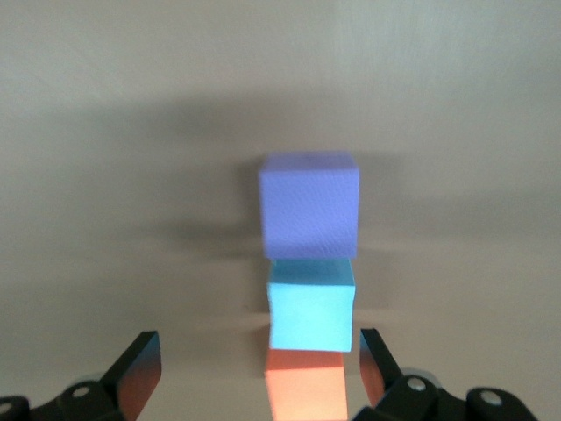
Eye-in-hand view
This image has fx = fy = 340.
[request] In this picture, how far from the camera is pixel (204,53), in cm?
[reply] approx. 24.8 centimeters
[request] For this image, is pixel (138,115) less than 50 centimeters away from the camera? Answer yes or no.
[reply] yes
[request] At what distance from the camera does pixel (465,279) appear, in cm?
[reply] approx. 30.2 centimeters
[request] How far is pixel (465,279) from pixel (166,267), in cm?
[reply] approx. 27.4 centimeters
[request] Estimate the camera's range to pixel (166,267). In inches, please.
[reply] approx. 12.5 inches
